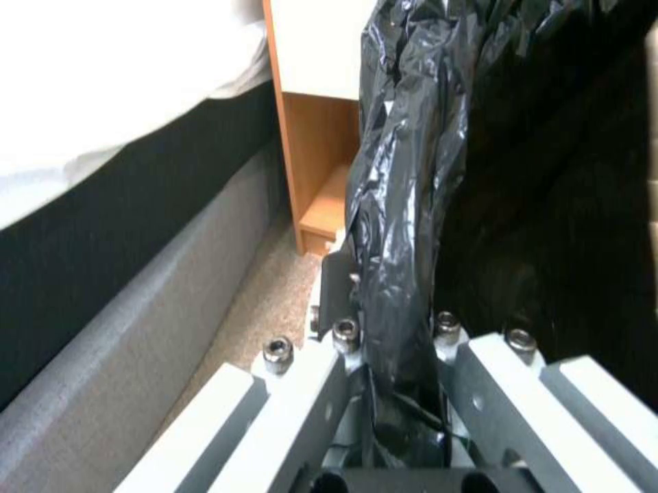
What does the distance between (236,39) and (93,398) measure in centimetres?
39.4

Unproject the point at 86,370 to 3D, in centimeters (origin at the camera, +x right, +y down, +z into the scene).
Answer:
(-26.7, 10.2, 36.5)

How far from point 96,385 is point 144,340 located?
2.69 inches

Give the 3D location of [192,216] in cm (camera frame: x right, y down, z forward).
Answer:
(-19.6, -3.5, 48.4)

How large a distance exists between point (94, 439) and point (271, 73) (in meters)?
0.46

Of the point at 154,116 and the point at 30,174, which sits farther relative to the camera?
the point at 154,116

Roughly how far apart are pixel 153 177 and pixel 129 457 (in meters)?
0.29

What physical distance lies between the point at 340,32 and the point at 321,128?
0.22 meters

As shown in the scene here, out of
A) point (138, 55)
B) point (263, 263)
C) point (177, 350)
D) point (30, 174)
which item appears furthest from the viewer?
point (263, 263)

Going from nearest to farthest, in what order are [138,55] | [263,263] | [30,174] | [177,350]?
[30,174] → [138,55] → [177,350] → [263,263]

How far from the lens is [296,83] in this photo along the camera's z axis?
1.687ft

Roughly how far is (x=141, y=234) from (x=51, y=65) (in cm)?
16.0

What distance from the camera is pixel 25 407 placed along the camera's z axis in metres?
0.33

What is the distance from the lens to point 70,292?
1.143 ft

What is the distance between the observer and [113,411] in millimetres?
407

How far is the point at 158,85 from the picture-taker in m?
0.38

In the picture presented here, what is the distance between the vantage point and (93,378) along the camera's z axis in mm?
371

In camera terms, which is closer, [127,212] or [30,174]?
[30,174]

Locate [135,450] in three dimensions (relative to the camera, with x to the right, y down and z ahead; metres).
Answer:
(-0.267, 0.210, 0.457)

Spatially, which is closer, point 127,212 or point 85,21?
point 85,21

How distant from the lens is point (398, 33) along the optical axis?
0.347ft

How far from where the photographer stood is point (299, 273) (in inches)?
26.70

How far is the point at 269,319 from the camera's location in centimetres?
61.5
